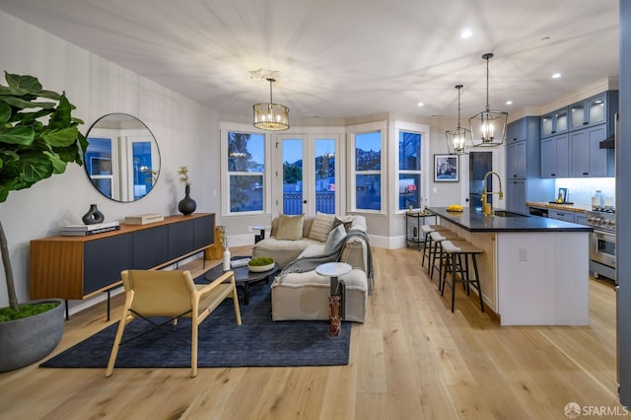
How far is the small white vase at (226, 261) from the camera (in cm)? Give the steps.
Opposite edges: (227, 249), (226, 271)
Actual size ≈ 24.7 cm
Size in the image = √((227 - 226)² + (271 - 249)²) = 22 px
Focal length ≈ 310 px
Depth = focal length · actual size / size in the image = 310 · 24.7 / 22 = 348.0 cm
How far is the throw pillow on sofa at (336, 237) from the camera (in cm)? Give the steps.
Opposite edges: (344, 225), (323, 253)
Actual size ≈ 40.6 cm
Size in the image = √((344 - 323)² + (253 - 225)²) = 35 px
Depth = focal length · actual size / size in the image = 310 · 40.6 / 35 = 359.6 cm
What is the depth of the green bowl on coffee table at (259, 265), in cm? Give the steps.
Opposite edges: (247, 266), (275, 262)
Actual size ≈ 32.1 cm
Size in the image = √((275 - 247)² + (266 - 262)²) = 28 px
Depth = focal length · actual size / size in the image = 310 · 32.1 / 28 = 355.4 cm
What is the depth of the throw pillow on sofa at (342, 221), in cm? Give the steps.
Opposite edges: (331, 229), (353, 217)
Actual size ≈ 37.8 cm
Size in the image = √((353 - 331)² + (229 - 217)²) = 25 px
Depth = focal length · actual size / size in the image = 310 · 37.8 / 25 = 468.7 cm
